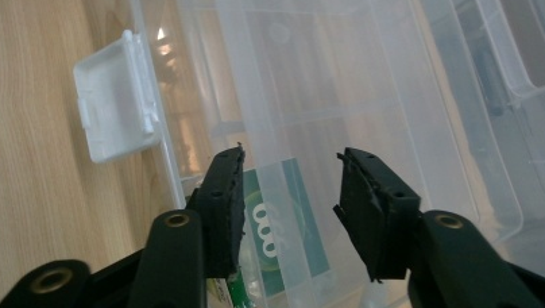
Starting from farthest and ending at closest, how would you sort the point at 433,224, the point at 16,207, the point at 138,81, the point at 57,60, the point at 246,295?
the point at 57,60 → the point at 16,207 → the point at 246,295 → the point at 138,81 → the point at 433,224

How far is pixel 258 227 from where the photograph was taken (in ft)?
0.626

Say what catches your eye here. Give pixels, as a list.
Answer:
- green-and-white card [275,227]

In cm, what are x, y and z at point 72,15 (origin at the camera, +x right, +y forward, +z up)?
(-17.0, 24.3, 11.7)

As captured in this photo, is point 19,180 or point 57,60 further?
point 57,60

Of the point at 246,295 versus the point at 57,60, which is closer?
the point at 246,295

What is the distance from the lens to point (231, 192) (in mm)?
80

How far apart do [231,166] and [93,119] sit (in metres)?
0.140

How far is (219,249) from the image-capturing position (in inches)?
3.00

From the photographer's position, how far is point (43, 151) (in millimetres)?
214

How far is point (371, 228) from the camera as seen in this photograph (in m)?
0.080

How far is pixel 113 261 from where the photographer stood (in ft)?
0.723

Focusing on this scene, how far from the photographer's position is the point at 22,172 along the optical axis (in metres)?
0.206

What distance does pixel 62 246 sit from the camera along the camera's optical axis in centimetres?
20.8

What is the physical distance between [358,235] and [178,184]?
104 millimetres

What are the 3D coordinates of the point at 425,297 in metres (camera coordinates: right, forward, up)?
(0.035, 0.067, -0.033)

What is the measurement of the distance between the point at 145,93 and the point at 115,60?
0.042 meters

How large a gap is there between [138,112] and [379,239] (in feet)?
0.449
